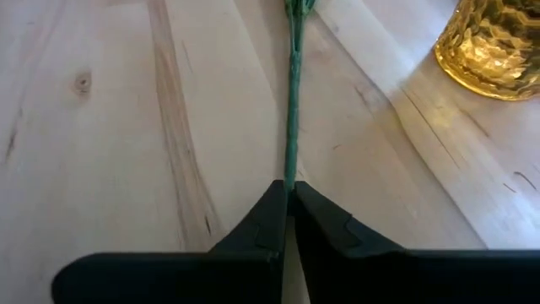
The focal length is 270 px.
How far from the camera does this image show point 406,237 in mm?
95

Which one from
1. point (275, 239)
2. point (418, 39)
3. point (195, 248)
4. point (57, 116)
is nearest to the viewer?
point (275, 239)

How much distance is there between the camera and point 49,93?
0.386ft

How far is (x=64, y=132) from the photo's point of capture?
0.356 ft

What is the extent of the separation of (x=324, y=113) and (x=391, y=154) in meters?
0.032

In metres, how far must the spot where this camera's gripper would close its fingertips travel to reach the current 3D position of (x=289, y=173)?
0.011

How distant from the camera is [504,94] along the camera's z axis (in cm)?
12.4

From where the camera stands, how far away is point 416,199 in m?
0.102

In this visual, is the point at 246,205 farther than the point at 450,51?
No

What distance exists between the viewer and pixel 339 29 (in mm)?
149

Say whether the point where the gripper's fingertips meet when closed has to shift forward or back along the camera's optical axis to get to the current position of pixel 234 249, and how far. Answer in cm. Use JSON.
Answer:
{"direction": "back", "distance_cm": 5.1}

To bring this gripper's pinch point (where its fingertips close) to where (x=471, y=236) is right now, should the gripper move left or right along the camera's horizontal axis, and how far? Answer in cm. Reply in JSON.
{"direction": "right", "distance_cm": 6.2}

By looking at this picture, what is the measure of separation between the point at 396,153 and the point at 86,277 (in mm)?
110

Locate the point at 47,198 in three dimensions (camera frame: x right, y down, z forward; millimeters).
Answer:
(-77, 17, 95)

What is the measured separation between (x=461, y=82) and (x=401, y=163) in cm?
5.9

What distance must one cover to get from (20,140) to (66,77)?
34 millimetres

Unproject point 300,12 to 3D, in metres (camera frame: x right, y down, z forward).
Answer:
(0.018, -0.075, 0.149)

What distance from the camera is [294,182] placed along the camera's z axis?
0.103 metres

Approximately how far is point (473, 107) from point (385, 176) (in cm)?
6.2

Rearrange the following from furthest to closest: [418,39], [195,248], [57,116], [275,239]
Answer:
1. [418,39]
2. [57,116]
3. [195,248]
4. [275,239]

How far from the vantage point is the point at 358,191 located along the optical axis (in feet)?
0.337

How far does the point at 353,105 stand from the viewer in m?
0.123

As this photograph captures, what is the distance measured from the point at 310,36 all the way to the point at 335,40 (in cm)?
1.3

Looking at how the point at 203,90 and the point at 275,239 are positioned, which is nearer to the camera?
the point at 275,239

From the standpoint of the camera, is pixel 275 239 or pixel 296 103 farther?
pixel 296 103

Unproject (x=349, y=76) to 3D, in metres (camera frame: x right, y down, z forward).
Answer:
(0.039, -0.035, 0.132)

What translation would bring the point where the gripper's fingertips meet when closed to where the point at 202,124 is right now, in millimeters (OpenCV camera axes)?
(-38, -29, 5)
